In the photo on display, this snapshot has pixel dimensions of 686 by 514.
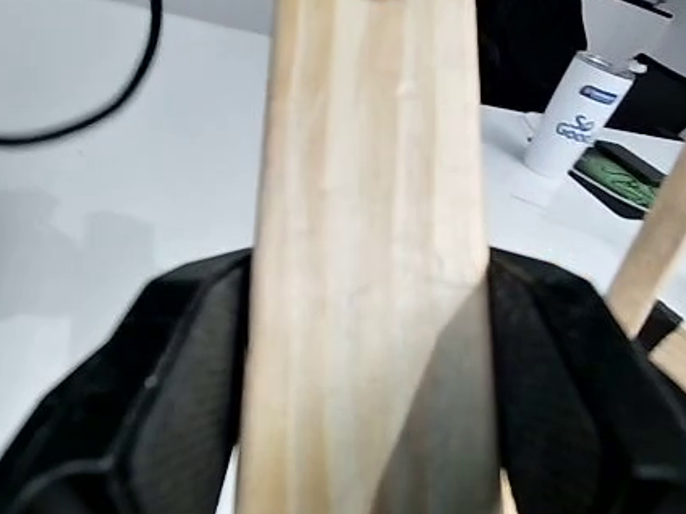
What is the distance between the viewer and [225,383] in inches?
3.04

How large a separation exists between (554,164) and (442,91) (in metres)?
0.71

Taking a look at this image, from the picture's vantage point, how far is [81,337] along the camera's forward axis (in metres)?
0.28

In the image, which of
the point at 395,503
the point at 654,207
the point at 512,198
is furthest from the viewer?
the point at 512,198

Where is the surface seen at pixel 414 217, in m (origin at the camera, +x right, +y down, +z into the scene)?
(0.012, -0.007, 0.080)

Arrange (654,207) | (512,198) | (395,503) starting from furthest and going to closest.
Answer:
(512,198), (654,207), (395,503)

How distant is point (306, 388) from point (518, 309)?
3.4 centimetres

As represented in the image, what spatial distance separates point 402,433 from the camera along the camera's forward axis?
0.243 feet

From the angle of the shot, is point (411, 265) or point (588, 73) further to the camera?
point (588, 73)

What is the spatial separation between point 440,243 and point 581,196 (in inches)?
28.55

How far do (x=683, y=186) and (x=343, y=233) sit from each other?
196 mm

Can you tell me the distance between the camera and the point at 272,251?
7.8 cm

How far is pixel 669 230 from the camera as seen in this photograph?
213mm

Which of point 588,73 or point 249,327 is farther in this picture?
point 588,73

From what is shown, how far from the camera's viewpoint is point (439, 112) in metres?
0.09

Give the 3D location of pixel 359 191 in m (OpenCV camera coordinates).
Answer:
(0.003, -0.011, 0.081)

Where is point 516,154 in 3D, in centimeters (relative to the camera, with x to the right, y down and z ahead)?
(27.5, -16.3, 76.9)

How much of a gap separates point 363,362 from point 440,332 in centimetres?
1.3

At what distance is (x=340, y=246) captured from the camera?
0.255 feet

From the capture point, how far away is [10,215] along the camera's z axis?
0.34 metres

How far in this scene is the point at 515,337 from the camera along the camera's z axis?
7.5cm

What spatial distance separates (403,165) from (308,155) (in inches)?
0.64
